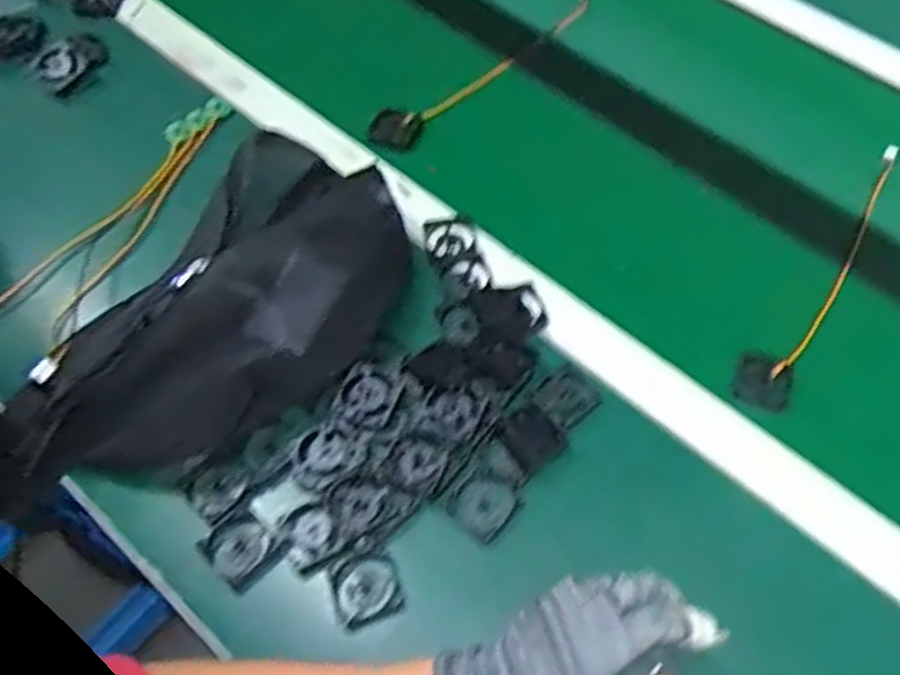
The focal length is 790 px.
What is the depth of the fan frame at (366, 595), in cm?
49.8
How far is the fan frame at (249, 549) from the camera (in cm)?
50.7
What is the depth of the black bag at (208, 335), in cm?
55.0
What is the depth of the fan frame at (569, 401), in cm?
56.6
